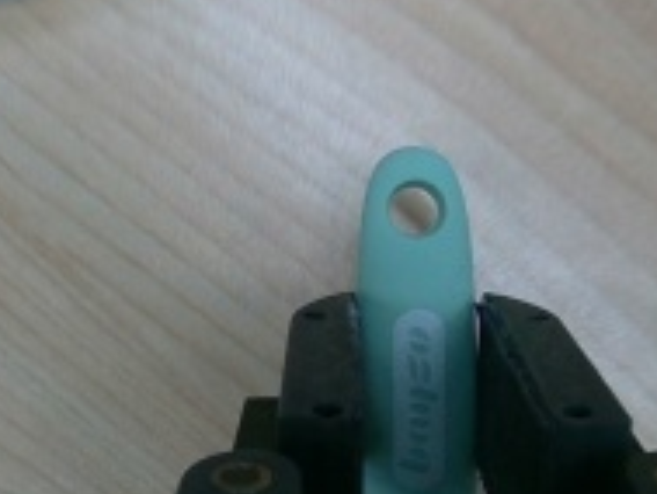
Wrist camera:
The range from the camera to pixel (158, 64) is 123 mm.
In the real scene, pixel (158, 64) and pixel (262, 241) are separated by 33 mm, point to point.
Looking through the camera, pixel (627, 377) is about 117 mm away.
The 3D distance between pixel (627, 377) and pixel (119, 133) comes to 89 mm.
